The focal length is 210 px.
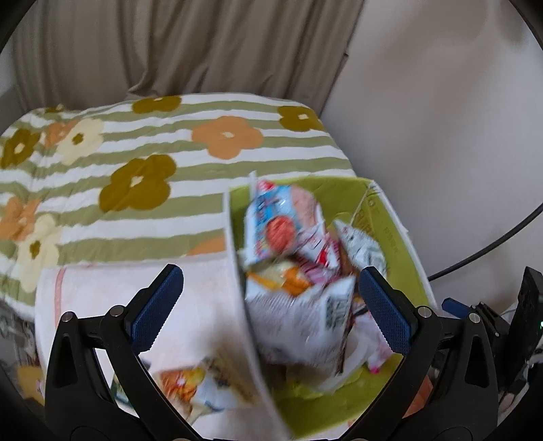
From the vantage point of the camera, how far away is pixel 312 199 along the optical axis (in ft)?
0.82

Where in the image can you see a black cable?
[492,248]

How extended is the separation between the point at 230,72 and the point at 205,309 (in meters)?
1.21

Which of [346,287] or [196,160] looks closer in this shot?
[346,287]

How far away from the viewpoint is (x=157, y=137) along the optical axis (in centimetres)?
73.0

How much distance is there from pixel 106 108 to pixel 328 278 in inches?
50.01

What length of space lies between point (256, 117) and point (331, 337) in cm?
95.3

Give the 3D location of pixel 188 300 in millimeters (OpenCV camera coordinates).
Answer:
(-128, 142, 282)

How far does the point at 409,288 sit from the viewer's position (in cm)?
25.0

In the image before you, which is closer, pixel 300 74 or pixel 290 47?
pixel 290 47

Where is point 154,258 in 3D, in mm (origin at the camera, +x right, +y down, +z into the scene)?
(-299, 127, 465)

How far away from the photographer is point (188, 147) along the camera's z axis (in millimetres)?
729

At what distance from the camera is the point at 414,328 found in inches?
2.16

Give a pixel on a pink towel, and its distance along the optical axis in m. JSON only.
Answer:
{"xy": [102, 292], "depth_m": 0.241}

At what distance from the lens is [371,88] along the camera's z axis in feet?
2.75

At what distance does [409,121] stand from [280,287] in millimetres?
853

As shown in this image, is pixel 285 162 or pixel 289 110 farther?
pixel 289 110

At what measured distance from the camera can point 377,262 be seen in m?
0.26

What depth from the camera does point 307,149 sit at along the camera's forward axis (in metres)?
0.86

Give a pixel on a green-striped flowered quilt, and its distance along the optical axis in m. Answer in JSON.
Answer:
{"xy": [136, 170], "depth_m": 0.612}
